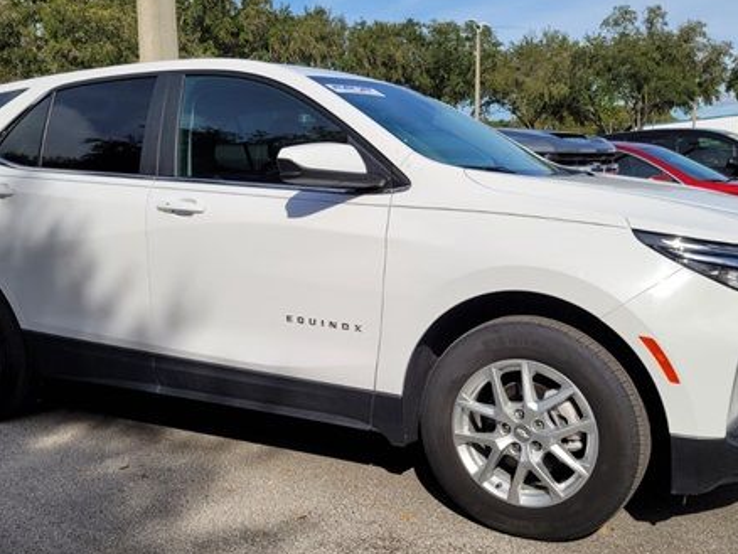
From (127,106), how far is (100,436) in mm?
1669

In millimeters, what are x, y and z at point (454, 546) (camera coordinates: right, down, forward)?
(318, 1008, 3026)

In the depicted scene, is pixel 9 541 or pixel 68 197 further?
pixel 68 197

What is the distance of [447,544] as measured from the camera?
9.97ft

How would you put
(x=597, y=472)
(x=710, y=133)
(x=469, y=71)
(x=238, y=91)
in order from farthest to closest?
(x=469, y=71), (x=710, y=133), (x=238, y=91), (x=597, y=472)

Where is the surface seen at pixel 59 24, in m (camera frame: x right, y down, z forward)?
(-11.31, -9.24, 30.39)

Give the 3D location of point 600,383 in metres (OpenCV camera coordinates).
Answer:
(0.81, 0.37, 2.84)

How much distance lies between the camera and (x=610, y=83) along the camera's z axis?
44.6 metres

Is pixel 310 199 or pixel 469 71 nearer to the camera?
pixel 310 199

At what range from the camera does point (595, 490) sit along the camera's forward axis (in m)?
2.89

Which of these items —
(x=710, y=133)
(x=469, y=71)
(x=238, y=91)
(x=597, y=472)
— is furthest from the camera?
(x=469, y=71)

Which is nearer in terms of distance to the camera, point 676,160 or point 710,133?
point 676,160

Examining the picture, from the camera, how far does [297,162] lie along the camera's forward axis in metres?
3.12

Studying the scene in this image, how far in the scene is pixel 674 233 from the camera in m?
2.78

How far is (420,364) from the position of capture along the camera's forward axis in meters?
3.22

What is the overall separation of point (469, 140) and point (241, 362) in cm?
146

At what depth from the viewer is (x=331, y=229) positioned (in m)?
3.28

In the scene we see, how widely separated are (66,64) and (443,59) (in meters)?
21.0

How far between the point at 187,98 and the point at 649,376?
237cm

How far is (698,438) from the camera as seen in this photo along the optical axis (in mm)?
2761

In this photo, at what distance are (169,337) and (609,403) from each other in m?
1.97

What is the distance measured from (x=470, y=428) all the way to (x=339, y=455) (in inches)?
41.0

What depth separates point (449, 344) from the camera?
3.24 m
